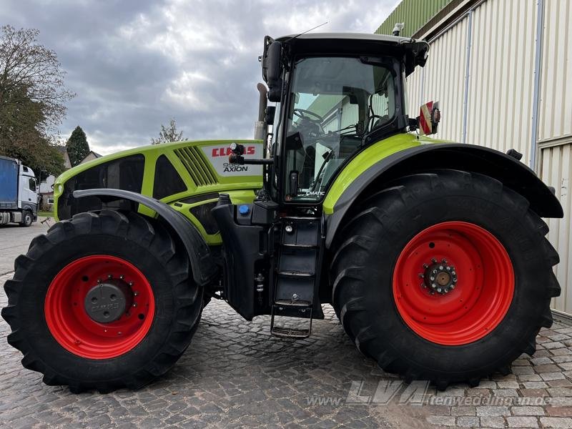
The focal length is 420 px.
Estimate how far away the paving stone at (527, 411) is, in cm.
253.9
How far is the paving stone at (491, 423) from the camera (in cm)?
243.0
